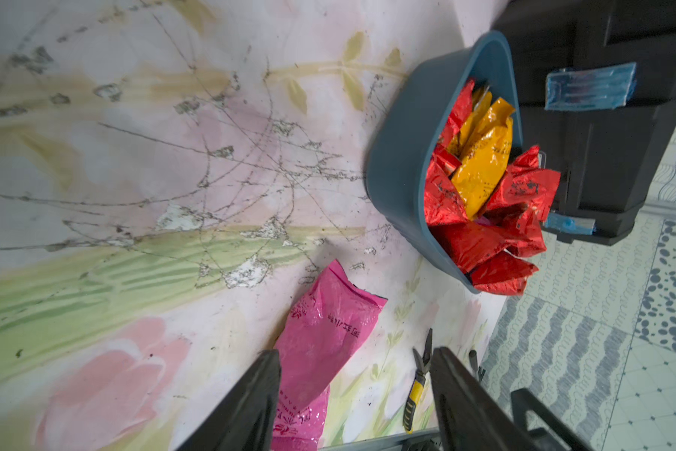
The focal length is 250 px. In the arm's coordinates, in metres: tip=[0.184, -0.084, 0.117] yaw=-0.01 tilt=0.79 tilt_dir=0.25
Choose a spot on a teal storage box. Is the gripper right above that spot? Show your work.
Teal storage box: at (397, 163)
Where the gripper would land: (246, 269)
Offset right in the image ≈ 0.097 m
Offset up in the image ≈ 0.060 m
Image right, in the arm's axes = (cos(yaw), sin(yaw)) = (cos(-0.01), sin(-0.01)) = (1.000, -0.010)
Image up, in the arm's axes = (-sin(yaw), cos(yaw)) = (0.010, 1.000)
Move = offset right × image right + offset up × image up = 0.097 × (1.000, -0.010) + 0.060 × (0.010, 1.000) = (0.098, 0.059) m
Target = tip + move = (0.184, -0.084) + (0.098, 0.059) = (0.282, -0.025) m
Distance to move = √(0.098² + 0.059²) = 0.114 m
Lined up (within 0.02 m)? 0.114 ≥ 0.02, so no
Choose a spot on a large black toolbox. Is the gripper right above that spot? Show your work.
Large black toolbox: at (604, 117)
Where the gripper would land: (246, 269)
Offset right in the image ≈ 0.367 m
Offset up in the image ≈ 0.097 m
Image right, in the arm's axes = (cos(yaw), sin(yaw)) = (cos(-0.01), sin(-0.01)) = (1.000, -0.010)
Image up, in the arm's axes = (-sin(yaw), cos(yaw)) = (0.010, 1.000)
Move = offset right × image right + offset up × image up = 0.367 × (1.000, -0.010) + 0.097 × (0.010, 1.000) = (0.368, 0.093) m
Target = tip + move = (0.184, -0.084) + (0.368, 0.093) = (0.552, 0.009) m
Distance to move = √(0.368² + 0.093²) = 0.380 m
Lined up (within 0.02 m)? 0.380 ≥ 0.02, so no
